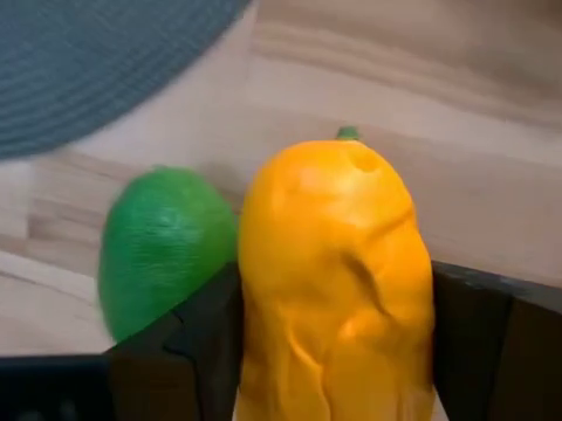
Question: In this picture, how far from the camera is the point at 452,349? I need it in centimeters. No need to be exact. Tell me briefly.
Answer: About 8 centimetres.

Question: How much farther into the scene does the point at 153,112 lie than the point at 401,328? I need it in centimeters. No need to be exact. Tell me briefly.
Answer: Around 8 centimetres deeper.

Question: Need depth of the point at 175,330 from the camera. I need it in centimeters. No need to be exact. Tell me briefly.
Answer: Around 7 centimetres.

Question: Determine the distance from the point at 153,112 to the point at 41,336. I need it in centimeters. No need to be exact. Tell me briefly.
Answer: ~12 centimetres

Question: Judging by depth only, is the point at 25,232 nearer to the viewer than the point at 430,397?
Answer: no

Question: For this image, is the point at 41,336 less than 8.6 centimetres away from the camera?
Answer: no

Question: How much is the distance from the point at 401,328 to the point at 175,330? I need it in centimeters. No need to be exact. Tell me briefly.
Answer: About 5 centimetres, straight-line.

